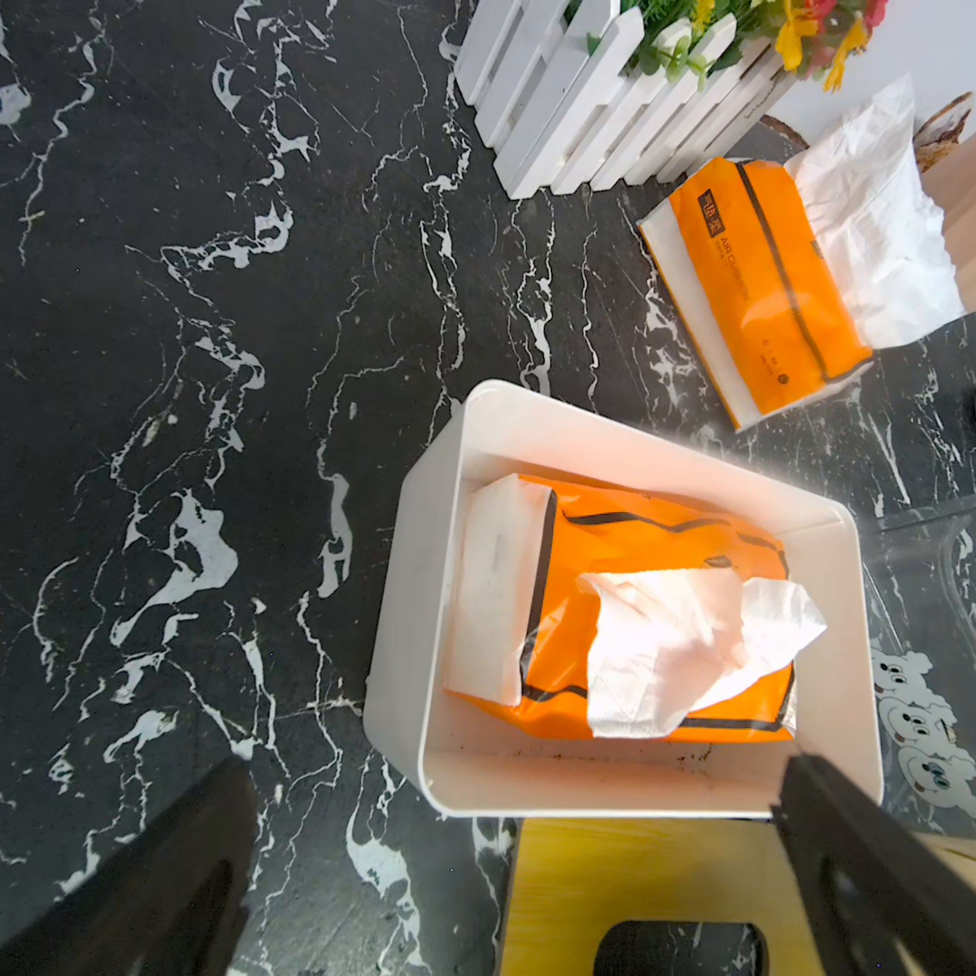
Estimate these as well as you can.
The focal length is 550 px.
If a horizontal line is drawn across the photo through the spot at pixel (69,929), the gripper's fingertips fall above it.
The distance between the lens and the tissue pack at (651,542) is 23 cm.
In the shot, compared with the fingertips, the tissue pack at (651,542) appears higher.
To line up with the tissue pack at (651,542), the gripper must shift right.
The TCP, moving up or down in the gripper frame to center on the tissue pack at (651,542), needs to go 4 cm down.
